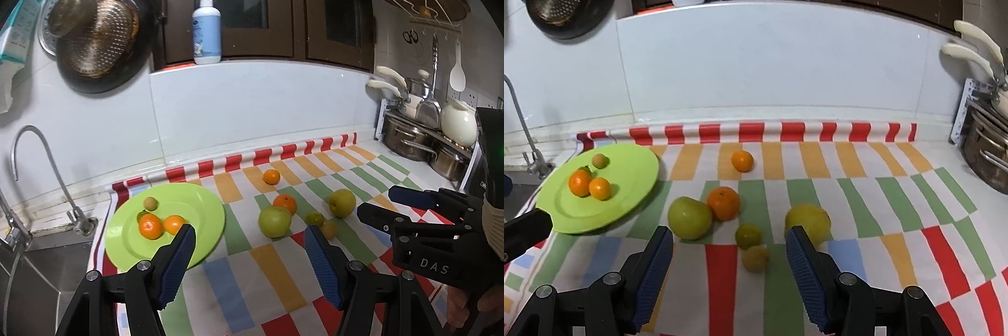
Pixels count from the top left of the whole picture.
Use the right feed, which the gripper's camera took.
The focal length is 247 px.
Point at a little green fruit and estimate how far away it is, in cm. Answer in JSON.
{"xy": [748, 236], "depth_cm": 24.9}
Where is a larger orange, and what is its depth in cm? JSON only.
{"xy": [723, 202], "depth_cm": 28.1}
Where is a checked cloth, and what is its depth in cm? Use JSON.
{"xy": [906, 208], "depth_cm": 27.9}
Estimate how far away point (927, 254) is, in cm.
21.2
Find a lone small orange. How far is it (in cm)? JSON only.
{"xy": [742, 161], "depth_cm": 36.4}
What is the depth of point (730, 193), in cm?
28.9
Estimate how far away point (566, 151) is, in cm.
47.8
